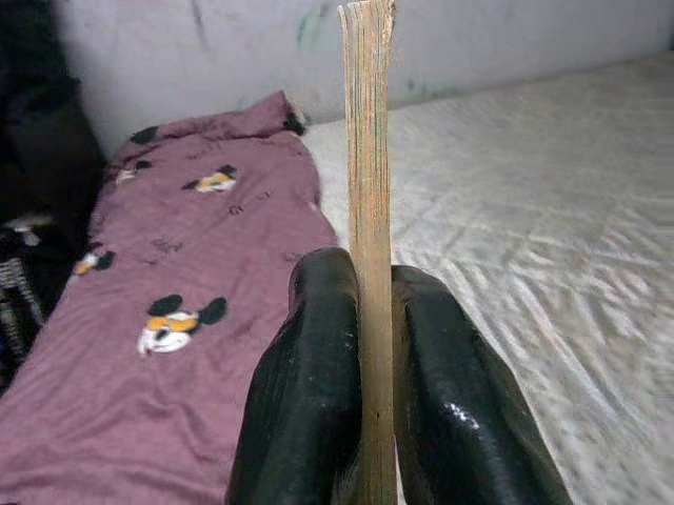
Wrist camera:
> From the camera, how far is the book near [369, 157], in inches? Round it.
It's 4 in away.
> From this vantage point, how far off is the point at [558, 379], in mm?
I'd estimate 484 mm.
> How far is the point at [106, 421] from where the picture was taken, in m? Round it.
The depth is 0.51 m.
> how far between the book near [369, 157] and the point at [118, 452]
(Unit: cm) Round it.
Somewhere around 51 cm.
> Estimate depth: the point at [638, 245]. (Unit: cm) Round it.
65 cm from the camera.
